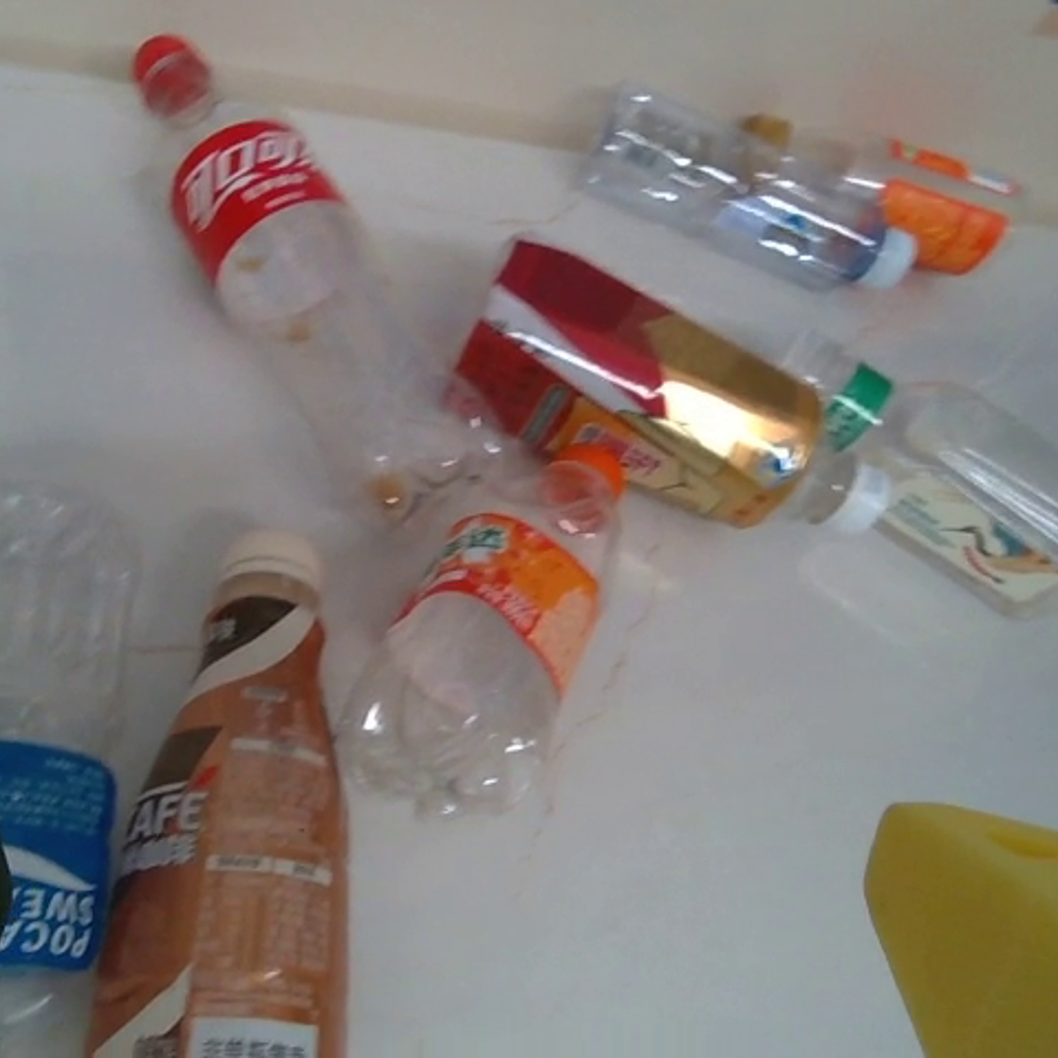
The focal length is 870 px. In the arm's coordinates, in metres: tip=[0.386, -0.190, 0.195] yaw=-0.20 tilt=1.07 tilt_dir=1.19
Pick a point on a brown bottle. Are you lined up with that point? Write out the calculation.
Brown bottle: pixel (234, 858)
Going straight down, the gripper lands at: (271, 976)
Gap right in the image ≈ -0.010 m
Gap up in the image ≈ 0.024 m
Image right, in the arm's axes = (cos(yaw), sin(yaw)) = (cos(-0.20), sin(-0.20)) = (0.980, -0.199)
Image up, in the arm's axes = (-sin(yaw), cos(yaw)) = (0.199, 0.980)
Move = gap right × image right + gap up × image up = -0.010 × (0.980, -0.199) + 0.024 × (0.199, 0.980) = (-0.005, 0.026) m
Goal = tip + move = (0.386, -0.190) + (-0.005, 0.026) = (0.381, -0.164) m
Distance to move = √((-0.005)² + 0.026²) = 0.026 m
Lined up (within 0.02 m)? 0.026 ≥ 0.02, so no
